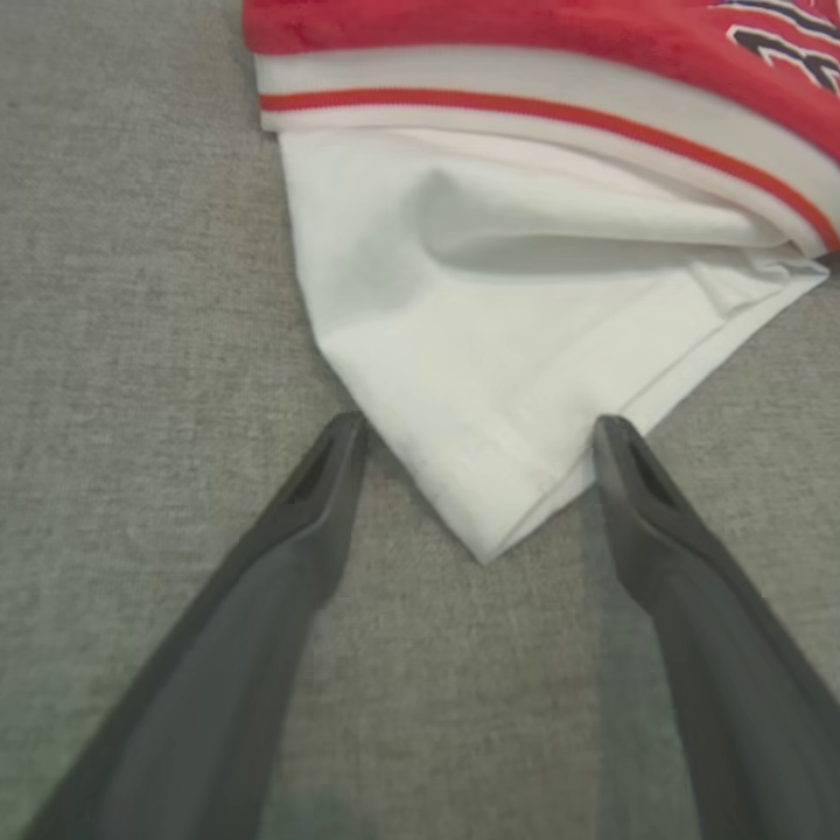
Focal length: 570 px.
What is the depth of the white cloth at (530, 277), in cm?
11.3
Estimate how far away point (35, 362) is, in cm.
8.7
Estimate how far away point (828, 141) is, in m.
0.119
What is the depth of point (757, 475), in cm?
10.6
